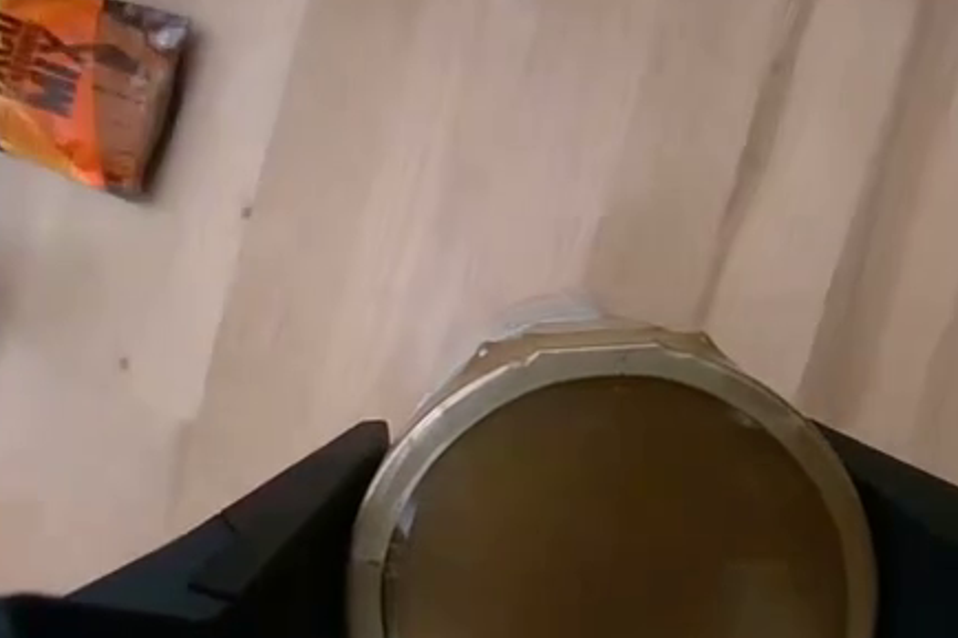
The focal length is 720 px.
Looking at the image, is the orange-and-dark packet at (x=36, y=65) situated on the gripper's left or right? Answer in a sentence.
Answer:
Relative to the gripper, the orange-and-dark packet at (x=36, y=65) is on the left.
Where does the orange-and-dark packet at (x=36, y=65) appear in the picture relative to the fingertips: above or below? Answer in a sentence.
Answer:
In the picture, the orange-and-dark packet at (x=36, y=65) is above the fingertips.
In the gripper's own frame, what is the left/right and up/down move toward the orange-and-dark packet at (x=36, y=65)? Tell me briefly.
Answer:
Move the gripper 20.5 centimeters left and 6.2 centimeters up.
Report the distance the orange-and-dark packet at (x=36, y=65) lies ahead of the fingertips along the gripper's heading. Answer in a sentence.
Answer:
Only counting the approach direction, the orange-and-dark packet at (x=36, y=65) is forward of the fingertip plane by 21.2 centimeters.
